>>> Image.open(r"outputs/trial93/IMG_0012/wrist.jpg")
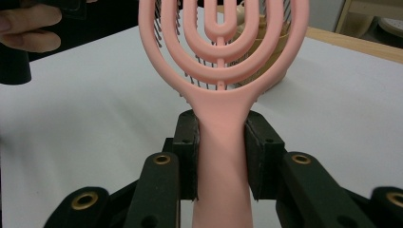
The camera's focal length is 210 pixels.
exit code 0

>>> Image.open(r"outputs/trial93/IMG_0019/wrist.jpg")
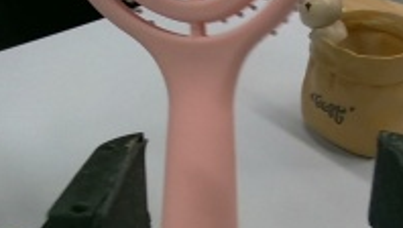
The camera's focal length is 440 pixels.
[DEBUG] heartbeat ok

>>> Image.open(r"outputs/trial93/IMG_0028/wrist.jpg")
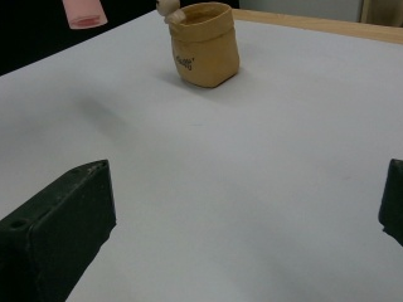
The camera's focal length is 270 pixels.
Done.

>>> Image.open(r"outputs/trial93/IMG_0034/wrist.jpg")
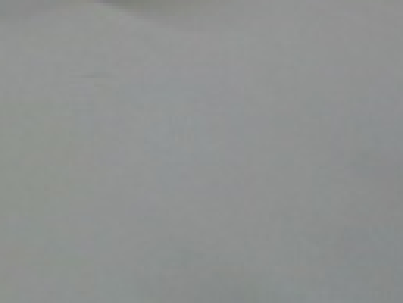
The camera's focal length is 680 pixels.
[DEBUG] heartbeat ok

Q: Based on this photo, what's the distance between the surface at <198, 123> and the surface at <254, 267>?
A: 6.6 centimetres.
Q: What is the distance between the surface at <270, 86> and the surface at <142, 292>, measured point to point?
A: 9.8 centimetres.
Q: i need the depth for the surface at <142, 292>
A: 19.6 centimetres.
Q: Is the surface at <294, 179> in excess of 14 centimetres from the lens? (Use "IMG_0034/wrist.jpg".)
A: Yes.
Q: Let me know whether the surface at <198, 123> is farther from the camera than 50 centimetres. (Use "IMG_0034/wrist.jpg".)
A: No.
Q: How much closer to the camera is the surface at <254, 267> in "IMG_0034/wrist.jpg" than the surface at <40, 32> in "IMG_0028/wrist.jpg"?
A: 64.2 centimetres.
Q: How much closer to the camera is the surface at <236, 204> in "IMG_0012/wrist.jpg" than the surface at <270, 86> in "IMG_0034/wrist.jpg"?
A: 17.5 centimetres.
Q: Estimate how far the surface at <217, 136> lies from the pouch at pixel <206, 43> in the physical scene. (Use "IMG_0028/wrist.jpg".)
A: 10.8 centimetres.
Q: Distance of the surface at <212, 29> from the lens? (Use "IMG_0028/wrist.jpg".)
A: 28.7 centimetres.
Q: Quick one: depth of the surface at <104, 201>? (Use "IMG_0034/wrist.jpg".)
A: 22.4 centimetres.
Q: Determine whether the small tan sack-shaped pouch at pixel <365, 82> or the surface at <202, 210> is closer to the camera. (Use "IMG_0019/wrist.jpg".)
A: The surface at <202, 210>.
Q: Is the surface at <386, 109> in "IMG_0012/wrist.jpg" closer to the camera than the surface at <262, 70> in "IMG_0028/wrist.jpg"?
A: Yes.
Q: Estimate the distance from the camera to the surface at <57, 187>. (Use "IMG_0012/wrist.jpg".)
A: 21.0 centimetres.
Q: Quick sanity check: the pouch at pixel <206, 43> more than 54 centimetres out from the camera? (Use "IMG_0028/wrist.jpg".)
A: No.
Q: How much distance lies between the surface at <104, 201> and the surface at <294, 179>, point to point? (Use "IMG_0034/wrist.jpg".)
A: 6.2 centimetres.
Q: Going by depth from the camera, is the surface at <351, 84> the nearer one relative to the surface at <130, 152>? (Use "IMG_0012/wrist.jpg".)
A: No.
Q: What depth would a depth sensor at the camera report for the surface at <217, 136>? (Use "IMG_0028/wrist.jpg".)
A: 26.1 centimetres.
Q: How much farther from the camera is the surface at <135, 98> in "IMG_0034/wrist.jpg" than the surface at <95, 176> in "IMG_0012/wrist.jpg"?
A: 4.6 centimetres.
